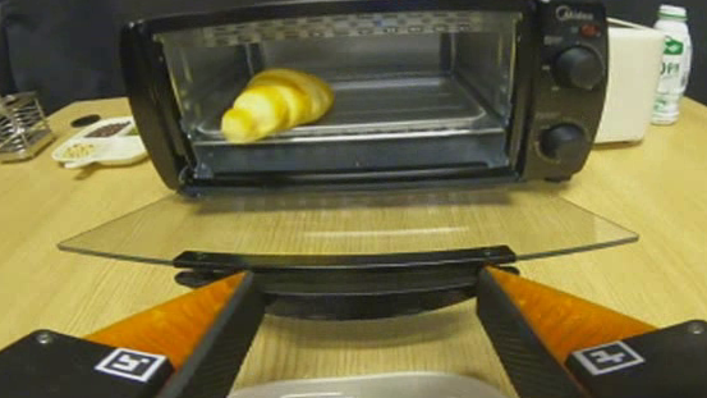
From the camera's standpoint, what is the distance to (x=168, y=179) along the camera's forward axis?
1.136 ft

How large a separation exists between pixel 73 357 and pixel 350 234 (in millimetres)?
269

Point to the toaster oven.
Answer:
[368,87]

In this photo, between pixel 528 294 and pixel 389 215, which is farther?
pixel 389 215

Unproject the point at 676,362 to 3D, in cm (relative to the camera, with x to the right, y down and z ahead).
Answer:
(7.4, 4.9, 6.8)

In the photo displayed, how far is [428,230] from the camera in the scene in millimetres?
341

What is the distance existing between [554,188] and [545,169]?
2.81 inches

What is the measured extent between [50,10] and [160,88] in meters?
0.81

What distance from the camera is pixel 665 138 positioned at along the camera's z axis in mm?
463

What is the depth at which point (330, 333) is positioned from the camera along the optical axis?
260mm

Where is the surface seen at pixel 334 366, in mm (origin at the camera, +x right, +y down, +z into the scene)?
(-12, 119, 237)

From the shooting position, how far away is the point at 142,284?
290mm

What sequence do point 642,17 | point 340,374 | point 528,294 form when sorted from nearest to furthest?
point 528,294
point 340,374
point 642,17

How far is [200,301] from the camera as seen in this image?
13.6 cm

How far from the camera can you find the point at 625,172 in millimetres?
400

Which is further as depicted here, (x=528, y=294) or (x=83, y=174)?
(x=83, y=174)

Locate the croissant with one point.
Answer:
(276, 103)

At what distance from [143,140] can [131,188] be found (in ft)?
0.37

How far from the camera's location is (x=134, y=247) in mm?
321
